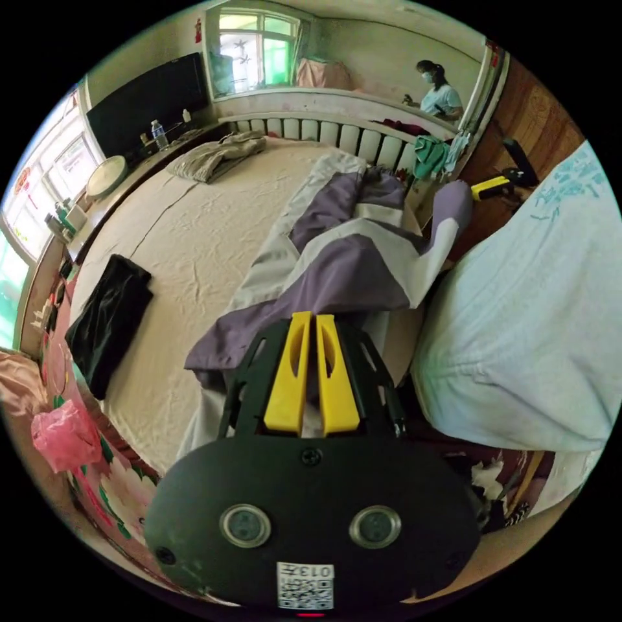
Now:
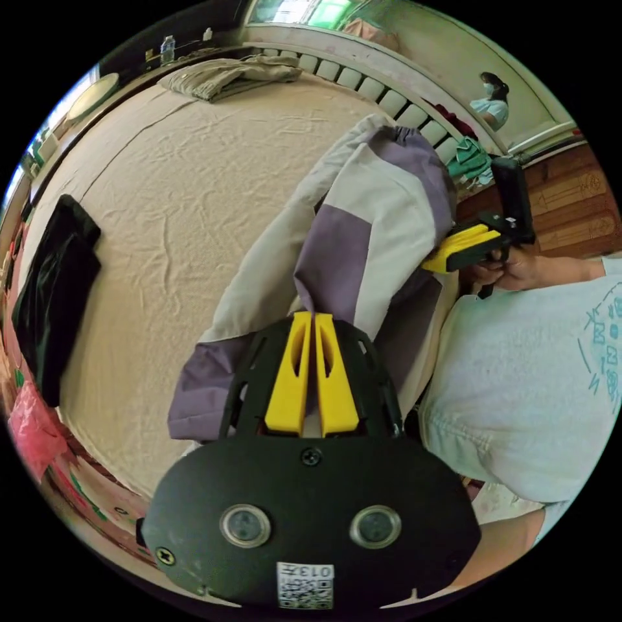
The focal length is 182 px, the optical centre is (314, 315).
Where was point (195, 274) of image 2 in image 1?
[214, 290]
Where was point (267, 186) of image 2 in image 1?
[253, 233]
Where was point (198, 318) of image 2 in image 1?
[216, 314]
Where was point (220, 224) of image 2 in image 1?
[227, 260]
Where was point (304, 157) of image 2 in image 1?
[275, 207]
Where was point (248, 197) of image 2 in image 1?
[242, 241]
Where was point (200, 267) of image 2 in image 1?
[217, 285]
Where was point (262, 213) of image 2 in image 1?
[251, 249]
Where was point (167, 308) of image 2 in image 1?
[197, 311]
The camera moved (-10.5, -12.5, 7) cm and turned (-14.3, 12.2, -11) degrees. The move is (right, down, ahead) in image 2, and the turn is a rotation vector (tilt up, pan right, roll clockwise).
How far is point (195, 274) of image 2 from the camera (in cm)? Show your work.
In image 1: (214, 290)
Lens distortion: too large to triangulate
Estimated depth ≈ 20.3 cm
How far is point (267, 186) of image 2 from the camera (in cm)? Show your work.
In image 1: (253, 233)
Lens distortion: too large to triangulate
Estimated depth ≈ 23.7 cm
